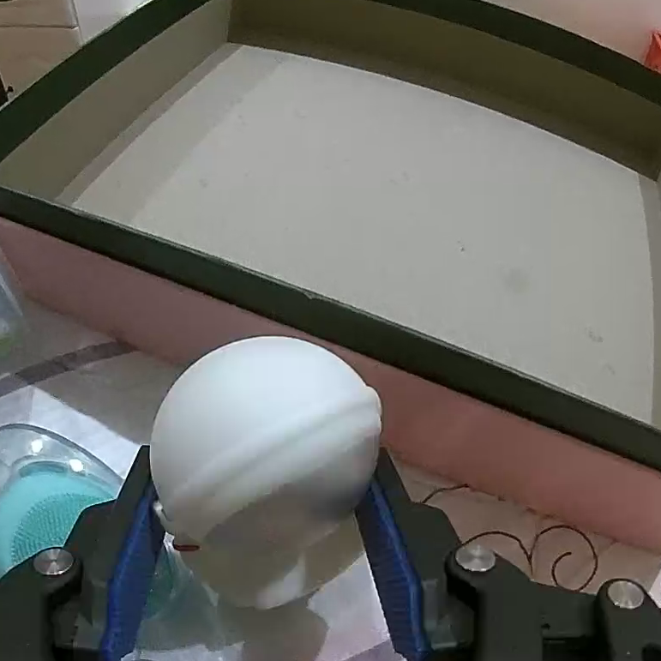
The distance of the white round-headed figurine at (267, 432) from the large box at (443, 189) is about 16.8 centimeters.
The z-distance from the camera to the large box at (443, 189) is 21.1 centimeters.
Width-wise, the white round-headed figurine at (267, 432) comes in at 4.0 centimeters.
